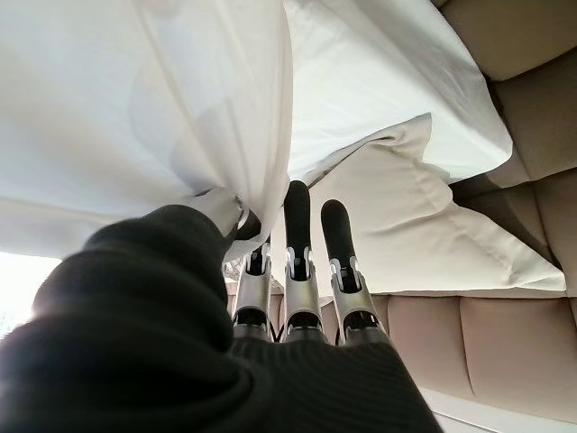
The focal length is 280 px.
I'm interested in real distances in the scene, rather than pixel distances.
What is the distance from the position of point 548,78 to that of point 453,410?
24.49 inches

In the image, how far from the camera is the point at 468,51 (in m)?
0.48

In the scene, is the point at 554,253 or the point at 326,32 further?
the point at 554,253

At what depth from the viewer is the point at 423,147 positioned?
48.3cm

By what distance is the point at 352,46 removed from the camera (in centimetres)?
34.8

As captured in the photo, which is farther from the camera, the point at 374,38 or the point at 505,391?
the point at 505,391

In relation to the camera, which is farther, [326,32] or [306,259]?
[326,32]

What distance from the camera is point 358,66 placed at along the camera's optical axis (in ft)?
1.21

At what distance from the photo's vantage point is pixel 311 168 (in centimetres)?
53.3

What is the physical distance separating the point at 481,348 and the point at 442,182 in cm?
30.9

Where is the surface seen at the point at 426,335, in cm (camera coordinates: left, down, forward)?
(-33.2, 28.5, 61.2)

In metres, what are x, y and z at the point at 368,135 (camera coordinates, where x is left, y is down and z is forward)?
(-0.160, -0.106, 0.464)

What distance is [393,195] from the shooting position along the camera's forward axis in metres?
0.52

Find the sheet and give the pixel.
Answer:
(135,99)

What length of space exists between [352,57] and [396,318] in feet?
1.94

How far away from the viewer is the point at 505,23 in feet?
1.45

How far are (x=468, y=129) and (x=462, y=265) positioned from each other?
0.24m

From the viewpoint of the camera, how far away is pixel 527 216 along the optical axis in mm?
503
